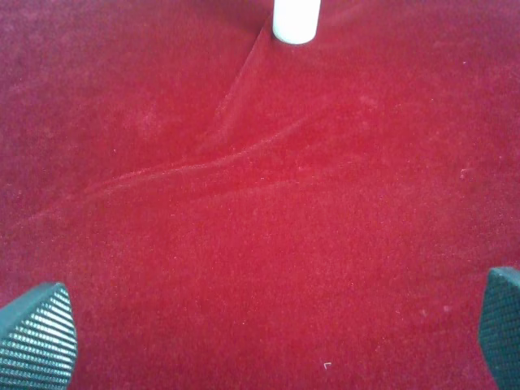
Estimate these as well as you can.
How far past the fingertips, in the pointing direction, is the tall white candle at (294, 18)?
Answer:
Approximately 17.6 inches.
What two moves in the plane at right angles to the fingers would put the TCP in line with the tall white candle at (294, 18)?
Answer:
Right: 1.4 inches, up: 1.4 inches.
